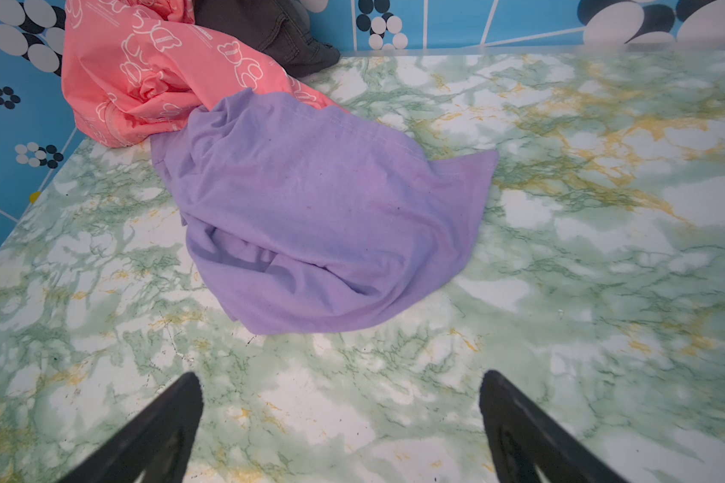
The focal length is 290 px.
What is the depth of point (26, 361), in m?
0.36
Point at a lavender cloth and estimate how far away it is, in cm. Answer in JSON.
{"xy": [334, 227], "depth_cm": 32.1}
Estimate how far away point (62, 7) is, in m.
0.59
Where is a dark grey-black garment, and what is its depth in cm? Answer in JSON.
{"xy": [240, 7], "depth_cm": 42.7}
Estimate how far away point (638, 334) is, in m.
0.23
